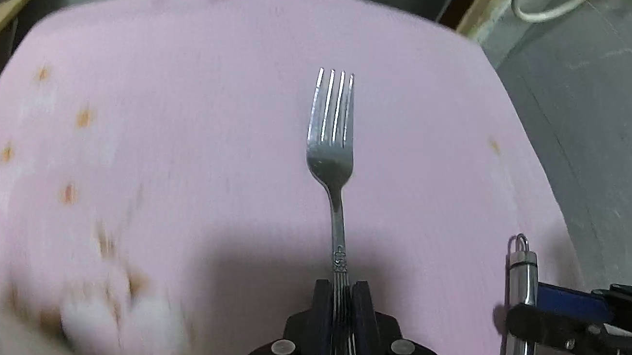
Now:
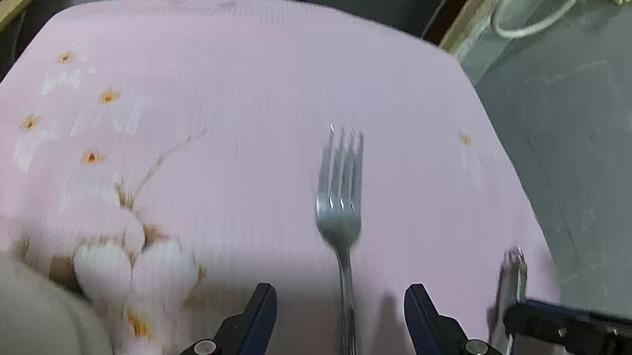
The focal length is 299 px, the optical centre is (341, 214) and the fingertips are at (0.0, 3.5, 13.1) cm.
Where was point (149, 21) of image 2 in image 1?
[128, 25]
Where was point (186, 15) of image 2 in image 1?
[170, 15]
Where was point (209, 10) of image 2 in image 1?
[197, 7]
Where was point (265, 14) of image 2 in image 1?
[261, 7]
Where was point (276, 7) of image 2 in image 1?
out of view
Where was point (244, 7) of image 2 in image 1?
out of view
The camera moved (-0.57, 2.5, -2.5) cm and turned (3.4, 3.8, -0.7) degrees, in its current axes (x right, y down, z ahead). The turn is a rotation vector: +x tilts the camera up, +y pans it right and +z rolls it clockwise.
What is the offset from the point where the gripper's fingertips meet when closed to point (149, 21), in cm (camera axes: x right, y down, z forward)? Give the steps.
In image 1: (128, 25)
Lens distortion: too large to triangulate
Estimated depth ≈ 16.5 cm
Right of the camera ≈ -15.5 cm
Down from the camera ≈ -15.7 cm
Offset = (right, down, depth) - fingertips = (-15.5, -15.7, 16.5) - (0.0, 3.5, 13.1) = (-15.5, -19.2, 3.4) cm
Would closing now pinch that exact spot? no
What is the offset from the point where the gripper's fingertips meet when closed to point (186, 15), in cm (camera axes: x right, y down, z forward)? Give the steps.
In image 1: (170, 15)
Lens distortion: too large to triangulate
Estimated depth ≈ 17.9 cm
Right of the camera ≈ -12.6 cm
Down from the camera ≈ -16.3 cm
Offset = (right, down, depth) - fingertips = (-12.6, -16.3, 17.9) - (0.0, 3.5, 13.1) = (-12.6, -19.8, 4.8) cm
Would closing now pinch that exact spot? no
